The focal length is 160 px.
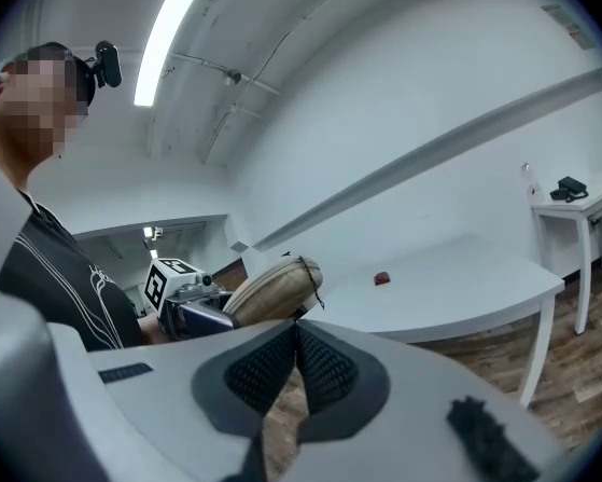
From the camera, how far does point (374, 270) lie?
1099 millimetres

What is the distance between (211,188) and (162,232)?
6.089 ft

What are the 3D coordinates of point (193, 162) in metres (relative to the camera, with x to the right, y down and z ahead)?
(-1.570, -1.143, 1.965)

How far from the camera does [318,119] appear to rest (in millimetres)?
1252

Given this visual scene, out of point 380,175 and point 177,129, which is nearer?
point 380,175

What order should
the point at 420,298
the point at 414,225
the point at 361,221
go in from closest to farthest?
the point at 420,298 → the point at 414,225 → the point at 361,221

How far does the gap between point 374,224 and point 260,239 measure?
1.374 meters

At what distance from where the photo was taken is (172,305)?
166mm

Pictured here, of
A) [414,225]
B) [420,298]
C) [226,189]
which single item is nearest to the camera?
[420,298]

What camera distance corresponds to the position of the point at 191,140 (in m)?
1.777

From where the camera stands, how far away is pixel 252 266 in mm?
2303

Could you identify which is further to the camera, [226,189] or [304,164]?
[226,189]

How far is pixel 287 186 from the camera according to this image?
161.7 centimetres

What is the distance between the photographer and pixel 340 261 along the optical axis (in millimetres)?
1537

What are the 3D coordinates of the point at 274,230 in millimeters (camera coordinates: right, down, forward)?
(-309, -123, 1846)

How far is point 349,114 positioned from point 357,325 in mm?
1432

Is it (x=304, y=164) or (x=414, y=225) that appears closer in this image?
(x=414, y=225)

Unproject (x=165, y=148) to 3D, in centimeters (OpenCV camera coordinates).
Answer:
(-188.0, -127.8, 166.0)

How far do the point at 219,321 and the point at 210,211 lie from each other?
7.259ft

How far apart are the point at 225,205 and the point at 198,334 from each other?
2314 mm

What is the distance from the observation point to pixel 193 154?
1.988 m

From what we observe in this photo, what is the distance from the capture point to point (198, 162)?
202.5cm

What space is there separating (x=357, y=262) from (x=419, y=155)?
1.010 meters
